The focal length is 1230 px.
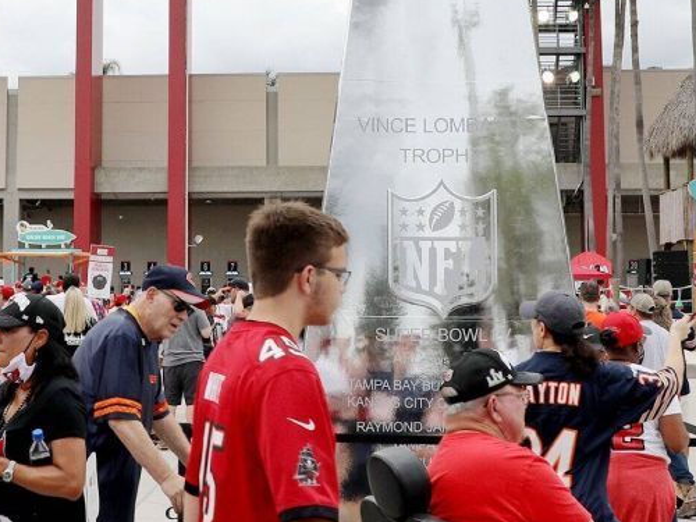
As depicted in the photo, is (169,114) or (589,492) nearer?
(589,492)

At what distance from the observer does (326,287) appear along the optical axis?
3.38 m

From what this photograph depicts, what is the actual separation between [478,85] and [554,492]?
412 cm

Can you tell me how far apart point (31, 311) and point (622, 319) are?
3.40 m

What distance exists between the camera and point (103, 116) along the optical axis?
4236 cm

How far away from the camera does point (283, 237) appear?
131 inches

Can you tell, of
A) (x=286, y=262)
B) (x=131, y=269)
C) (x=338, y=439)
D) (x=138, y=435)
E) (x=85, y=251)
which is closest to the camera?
(x=286, y=262)

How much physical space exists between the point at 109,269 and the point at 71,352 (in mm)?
15454

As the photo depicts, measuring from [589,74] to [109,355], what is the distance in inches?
1423

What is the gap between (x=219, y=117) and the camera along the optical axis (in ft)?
143

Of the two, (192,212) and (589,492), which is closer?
(589,492)

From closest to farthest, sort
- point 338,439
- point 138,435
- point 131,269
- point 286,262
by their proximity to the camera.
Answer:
point 286,262 → point 138,435 → point 338,439 → point 131,269

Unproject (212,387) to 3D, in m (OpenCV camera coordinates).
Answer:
(-0.38, 0.35, 3.34)

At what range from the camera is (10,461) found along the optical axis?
13.8 ft

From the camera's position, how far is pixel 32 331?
14.5ft

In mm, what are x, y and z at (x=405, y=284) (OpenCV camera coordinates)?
(317, 135, 7051)

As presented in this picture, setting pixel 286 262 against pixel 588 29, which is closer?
pixel 286 262

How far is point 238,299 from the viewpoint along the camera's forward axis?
1485 cm

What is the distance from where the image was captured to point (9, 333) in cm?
443

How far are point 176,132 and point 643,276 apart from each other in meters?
15.5

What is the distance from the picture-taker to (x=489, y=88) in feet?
23.7

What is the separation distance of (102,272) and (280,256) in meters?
16.8

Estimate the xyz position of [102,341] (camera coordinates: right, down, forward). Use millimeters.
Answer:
(-1035, 338, 5071)
